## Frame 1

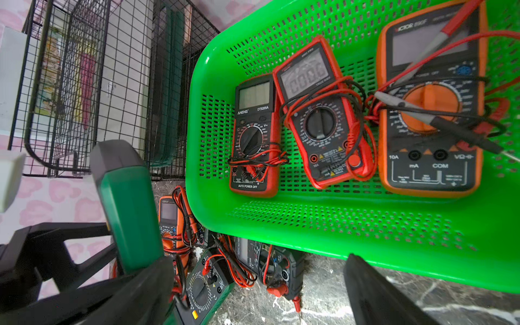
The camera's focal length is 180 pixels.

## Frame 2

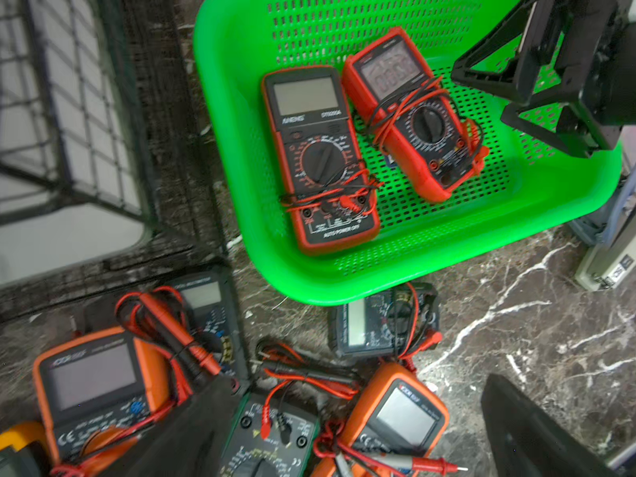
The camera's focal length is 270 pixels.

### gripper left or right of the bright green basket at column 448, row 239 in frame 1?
left

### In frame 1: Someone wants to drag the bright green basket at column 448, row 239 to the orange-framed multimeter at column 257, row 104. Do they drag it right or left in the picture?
left

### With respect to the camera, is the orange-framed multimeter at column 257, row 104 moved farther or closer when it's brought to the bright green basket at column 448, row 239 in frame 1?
closer

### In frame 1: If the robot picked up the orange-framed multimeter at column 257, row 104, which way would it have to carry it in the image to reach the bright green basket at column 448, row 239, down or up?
down

